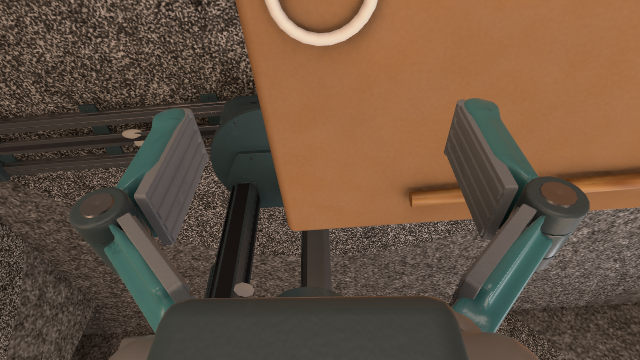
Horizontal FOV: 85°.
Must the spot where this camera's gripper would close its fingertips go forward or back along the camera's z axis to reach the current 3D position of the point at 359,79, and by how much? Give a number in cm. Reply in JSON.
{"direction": "forward", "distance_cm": 23.2}

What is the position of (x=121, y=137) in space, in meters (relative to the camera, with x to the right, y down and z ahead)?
(-0.757, -0.162, 1.340)

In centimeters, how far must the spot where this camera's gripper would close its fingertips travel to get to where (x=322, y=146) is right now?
29.4

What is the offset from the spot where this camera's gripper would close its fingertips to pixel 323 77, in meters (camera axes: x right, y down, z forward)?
(0.002, -0.087, 0.229)

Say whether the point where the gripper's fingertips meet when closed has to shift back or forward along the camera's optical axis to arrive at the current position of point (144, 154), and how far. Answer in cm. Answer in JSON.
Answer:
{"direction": "back", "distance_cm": 2.5}

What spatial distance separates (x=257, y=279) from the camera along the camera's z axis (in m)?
2.13

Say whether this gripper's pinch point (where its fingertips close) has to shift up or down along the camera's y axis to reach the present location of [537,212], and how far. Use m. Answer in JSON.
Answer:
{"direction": "down", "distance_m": 0.027}

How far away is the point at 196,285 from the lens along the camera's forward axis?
2.17 meters

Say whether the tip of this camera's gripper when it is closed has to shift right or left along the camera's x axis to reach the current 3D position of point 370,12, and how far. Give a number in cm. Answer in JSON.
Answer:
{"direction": "right", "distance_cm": 4.3}

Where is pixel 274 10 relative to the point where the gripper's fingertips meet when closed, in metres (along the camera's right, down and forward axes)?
(-0.041, -0.129, 0.171)

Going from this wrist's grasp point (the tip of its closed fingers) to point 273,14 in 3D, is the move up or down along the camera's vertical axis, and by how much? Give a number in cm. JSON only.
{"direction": "up", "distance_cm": 12.7}

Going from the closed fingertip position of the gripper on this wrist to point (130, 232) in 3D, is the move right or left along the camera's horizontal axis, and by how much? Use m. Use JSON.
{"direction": "left", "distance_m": 0.049}

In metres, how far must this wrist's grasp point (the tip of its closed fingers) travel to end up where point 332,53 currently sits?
0.24

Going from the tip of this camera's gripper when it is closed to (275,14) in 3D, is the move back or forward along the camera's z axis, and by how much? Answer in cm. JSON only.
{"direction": "forward", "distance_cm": 17.3}

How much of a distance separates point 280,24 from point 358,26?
0.231ft

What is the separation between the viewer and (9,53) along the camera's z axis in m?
1.13

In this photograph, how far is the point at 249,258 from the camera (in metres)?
1.05

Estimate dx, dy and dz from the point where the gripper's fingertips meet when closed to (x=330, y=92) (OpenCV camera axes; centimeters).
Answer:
(1.0, -7.5, 24.2)
